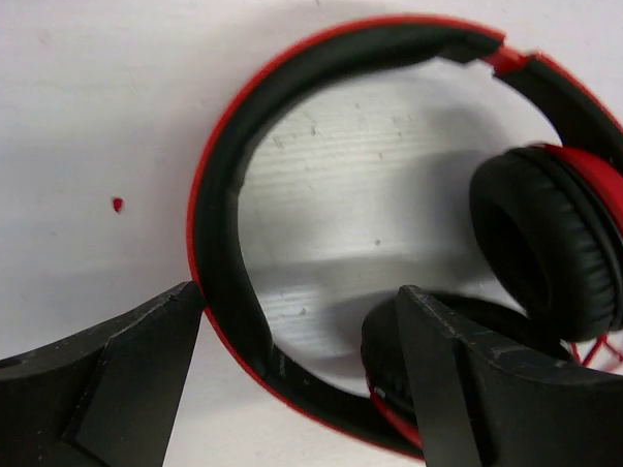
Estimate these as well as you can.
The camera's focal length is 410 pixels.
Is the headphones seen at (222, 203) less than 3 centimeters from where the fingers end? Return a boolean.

false

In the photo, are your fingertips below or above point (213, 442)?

above

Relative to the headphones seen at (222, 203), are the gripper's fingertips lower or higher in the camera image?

lower

